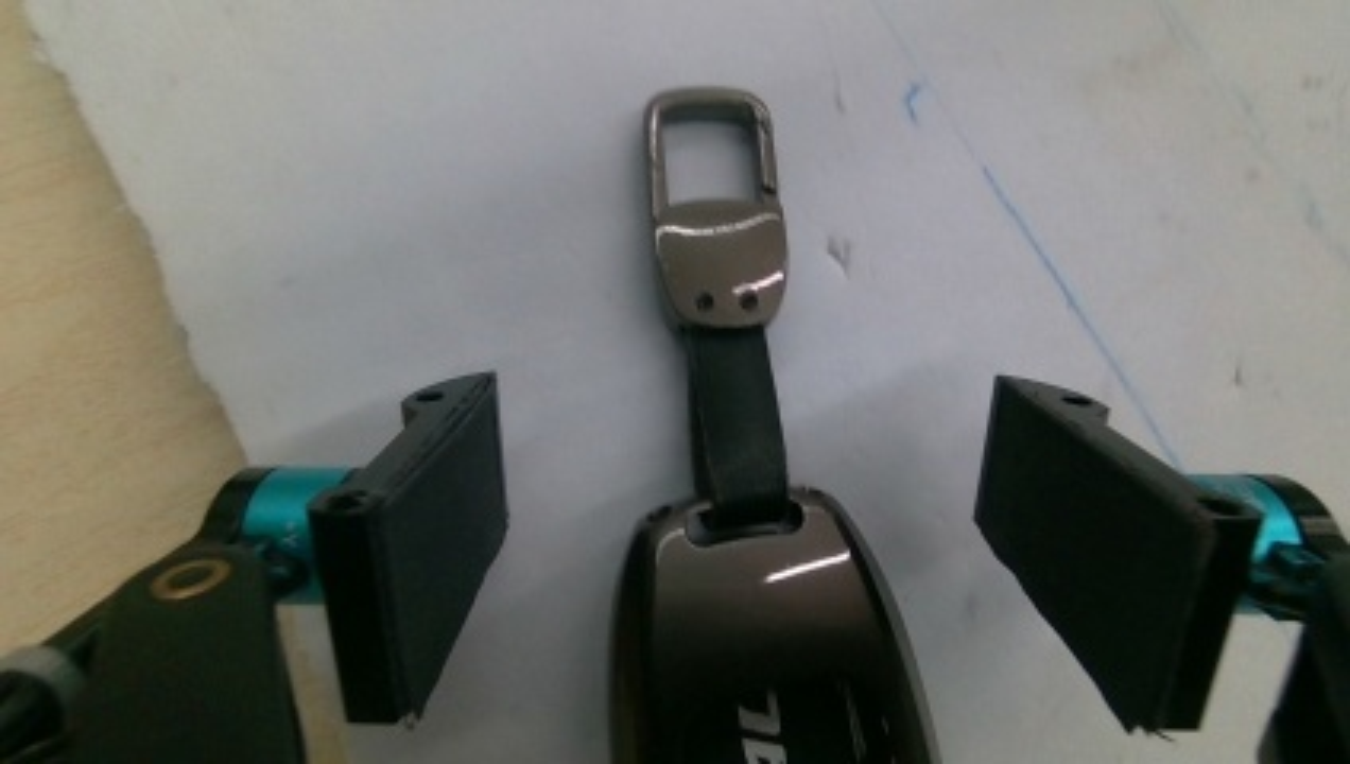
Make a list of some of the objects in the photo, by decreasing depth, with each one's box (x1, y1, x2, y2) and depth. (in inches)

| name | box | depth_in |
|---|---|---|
| white paper sheet | [29, 0, 1350, 764] | 4.4 |
| black car key fob | [611, 89, 939, 764] | 3.4 |

